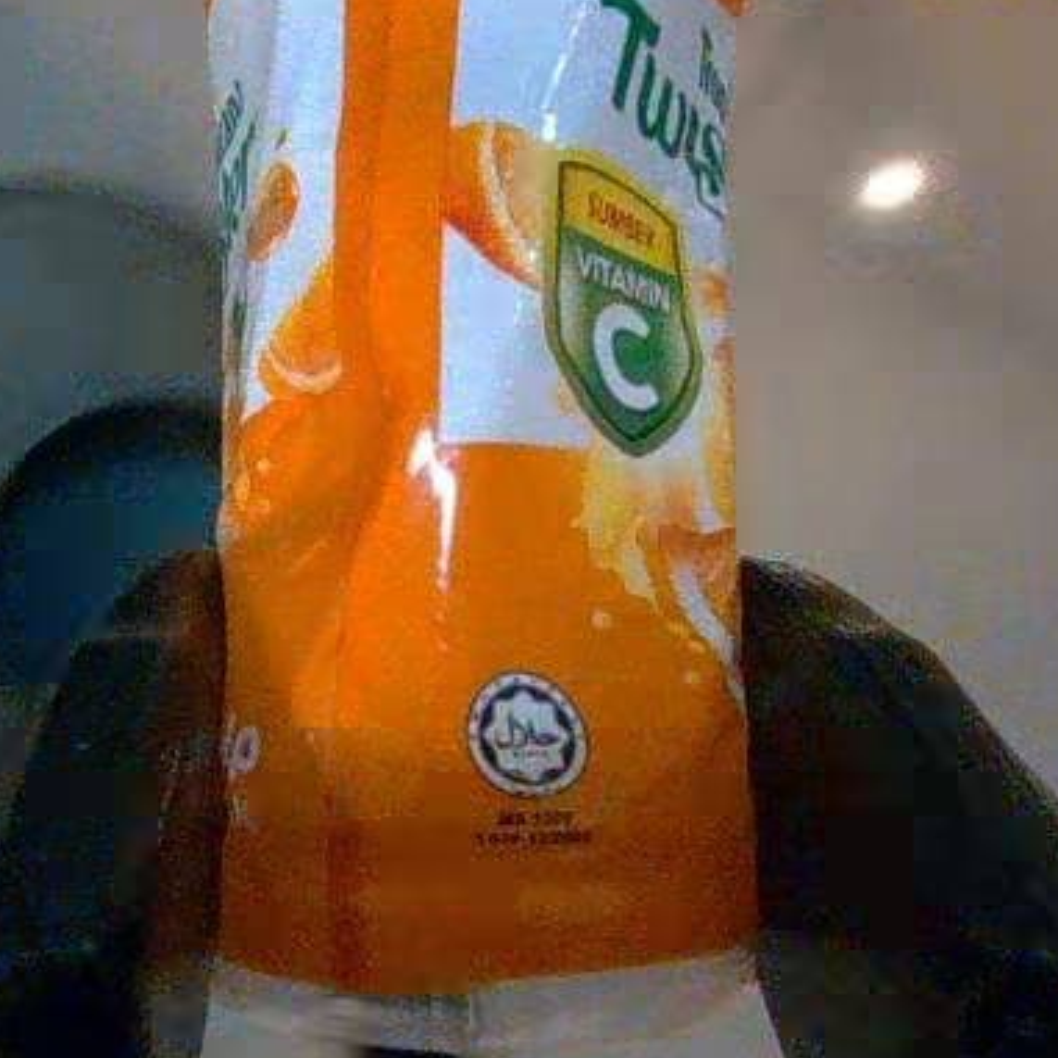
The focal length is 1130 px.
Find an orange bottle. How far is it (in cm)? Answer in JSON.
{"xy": [487, 845], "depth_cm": 7.8}
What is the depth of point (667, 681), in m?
0.08
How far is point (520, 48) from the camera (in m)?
0.09
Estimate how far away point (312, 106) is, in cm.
8.9
